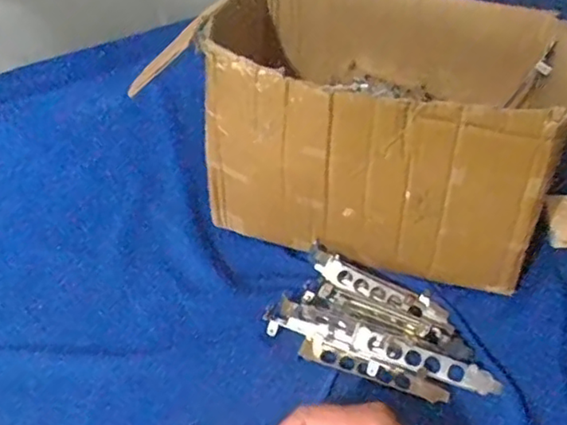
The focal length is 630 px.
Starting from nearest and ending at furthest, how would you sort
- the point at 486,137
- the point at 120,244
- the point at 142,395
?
the point at 486,137 < the point at 142,395 < the point at 120,244

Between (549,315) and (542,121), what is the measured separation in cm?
19.6

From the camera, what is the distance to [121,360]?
1.709 feet

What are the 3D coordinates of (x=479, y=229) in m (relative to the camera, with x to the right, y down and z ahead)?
(0.164, 0.014, 0.516)

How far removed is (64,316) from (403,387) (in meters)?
0.29

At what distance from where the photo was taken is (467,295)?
1.813 feet

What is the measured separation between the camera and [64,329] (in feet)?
1.78

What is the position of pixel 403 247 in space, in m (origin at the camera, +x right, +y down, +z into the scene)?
(0.104, 0.030, 0.543)

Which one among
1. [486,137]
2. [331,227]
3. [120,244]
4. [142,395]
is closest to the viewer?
[486,137]

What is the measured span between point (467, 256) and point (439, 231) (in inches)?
1.41

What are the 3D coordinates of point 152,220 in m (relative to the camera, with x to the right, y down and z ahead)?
(-0.127, 0.008, 0.626)

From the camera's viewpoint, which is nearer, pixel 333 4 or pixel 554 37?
pixel 554 37

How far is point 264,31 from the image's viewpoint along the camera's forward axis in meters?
0.62

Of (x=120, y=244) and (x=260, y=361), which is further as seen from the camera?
(x=120, y=244)

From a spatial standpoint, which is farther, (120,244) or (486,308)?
(120,244)

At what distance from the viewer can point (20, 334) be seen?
53.9cm

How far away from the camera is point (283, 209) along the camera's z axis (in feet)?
1.86

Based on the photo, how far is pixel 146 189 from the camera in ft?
2.15

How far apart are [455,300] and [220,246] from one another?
0.734 ft

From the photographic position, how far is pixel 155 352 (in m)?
0.53

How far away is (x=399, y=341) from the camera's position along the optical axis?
0.51 meters

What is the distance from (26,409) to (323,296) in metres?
0.24

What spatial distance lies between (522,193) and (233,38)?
29.6 cm
